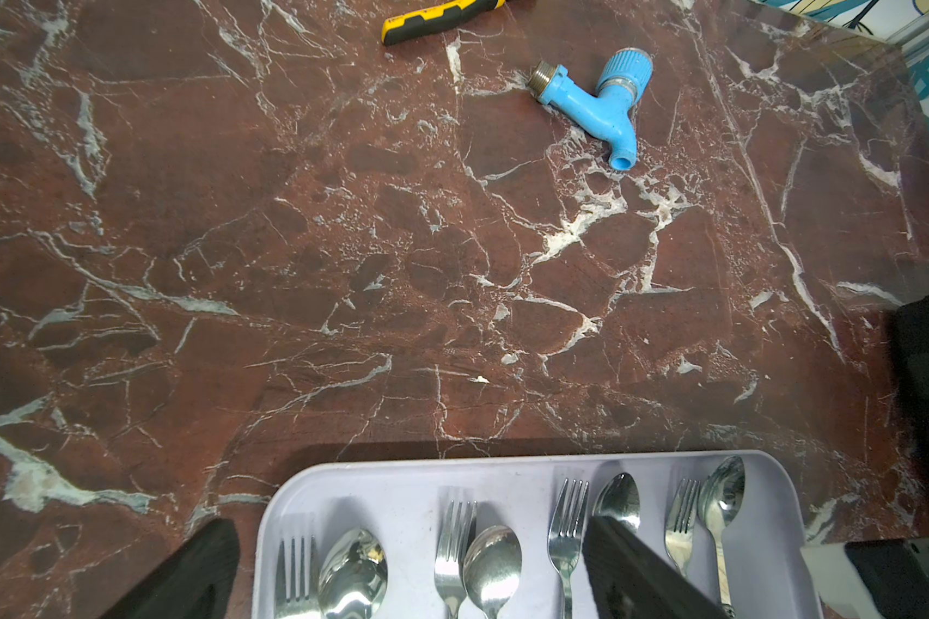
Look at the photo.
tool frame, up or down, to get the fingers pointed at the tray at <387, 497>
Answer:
To aim directly at the tray at <387, 497>, the end effector must shift, in its own frame, down.
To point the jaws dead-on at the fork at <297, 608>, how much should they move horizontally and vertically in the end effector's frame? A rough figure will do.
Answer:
The gripper should go 2 inches left and 5 inches down.
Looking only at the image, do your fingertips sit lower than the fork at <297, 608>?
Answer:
No.
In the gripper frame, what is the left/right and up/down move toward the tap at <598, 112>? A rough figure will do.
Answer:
Aligning the claw with the tap at <598, 112> in the gripper frame takes 6 inches right and 4 inches up.
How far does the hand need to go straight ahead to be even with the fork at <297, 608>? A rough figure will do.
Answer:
Still 2 inches.
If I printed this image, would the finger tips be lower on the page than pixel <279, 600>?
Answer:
No.
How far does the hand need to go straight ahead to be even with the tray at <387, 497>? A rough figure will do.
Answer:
Still 4 inches.
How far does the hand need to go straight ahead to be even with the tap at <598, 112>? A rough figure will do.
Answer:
Still 11 inches.
